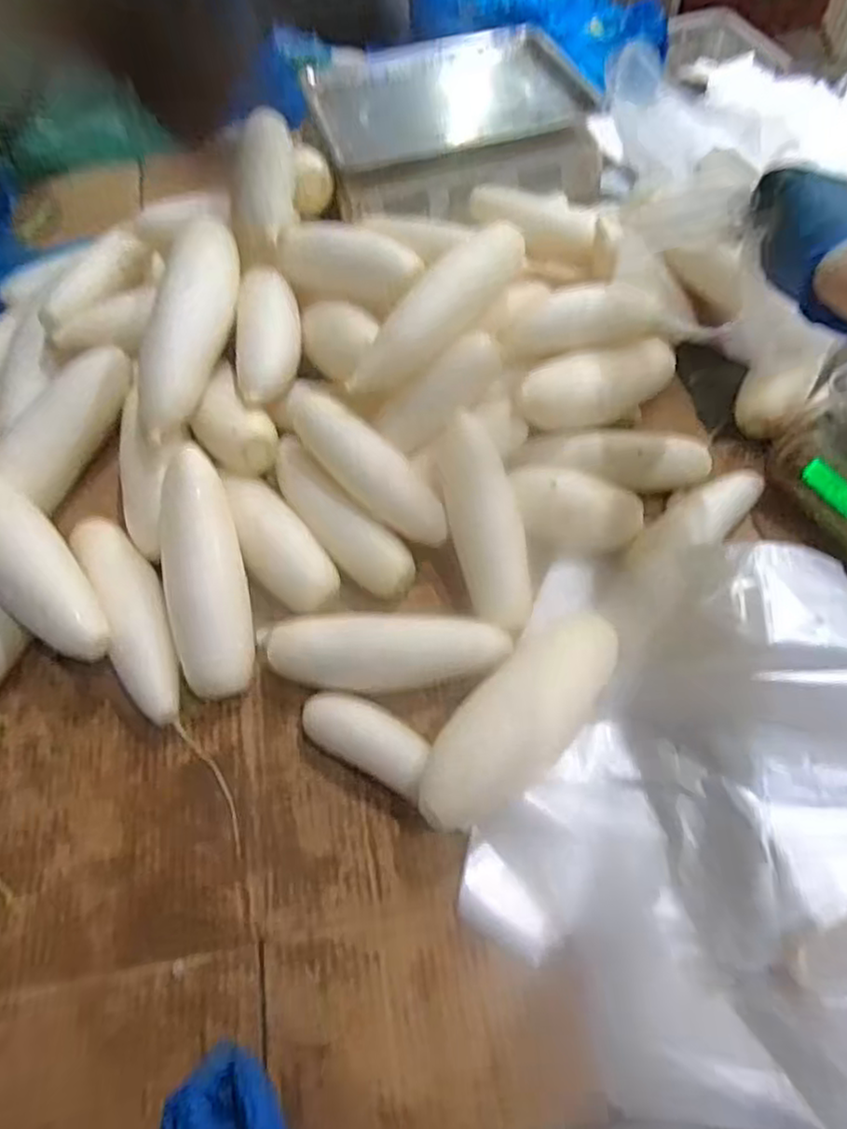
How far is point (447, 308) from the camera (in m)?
0.577
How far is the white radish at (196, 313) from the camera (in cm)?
63.6
